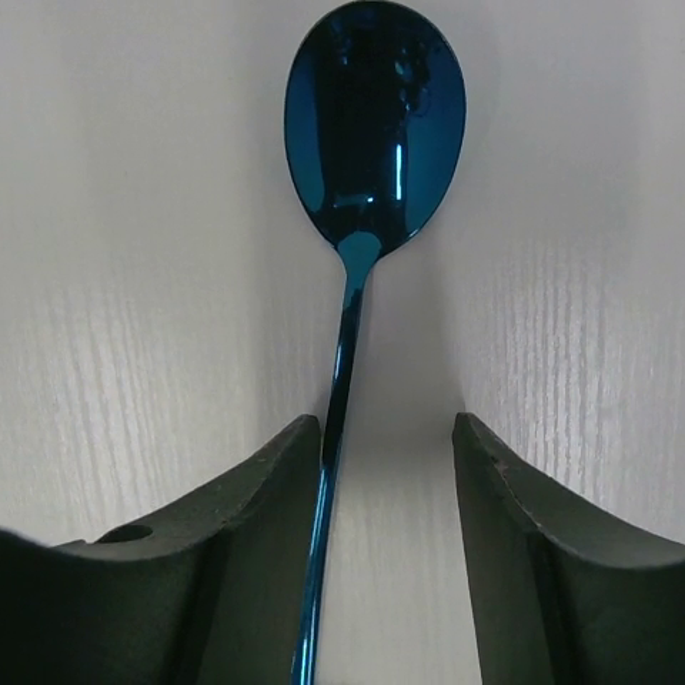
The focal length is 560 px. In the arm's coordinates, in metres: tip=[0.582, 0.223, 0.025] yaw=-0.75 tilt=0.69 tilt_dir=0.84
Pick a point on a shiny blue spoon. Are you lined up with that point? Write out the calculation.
Shiny blue spoon: at (376, 96)
Spot straight below the gripper: (385, 423)
Offset right in the picture ≈ -0.002 m
Offset up in the picture ≈ 0.079 m
Picture right, in the arm's axes = (cos(yaw), sin(yaw)) = (cos(-0.75), sin(-0.75)) = (0.732, -0.682)
Picture up, in the arm's axes = (-sin(yaw), cos(yaw)) = (0.682, 0.732)
Move = offset right × picture right + offset up × picture up = -0.002 × (0.732, -0.682) + 0.079 × (0.682, 0.732) = (0.052, 0.059) m
Target = tip + move = (0.582, 0.223) + (0.052, 0.059) = (0.634, 0.282) m
Distance to move = √(0.052² + 0.059²) = 0.079 m
Lined up (within 0.02 m)? 0.079 ≥ 0.02, so no
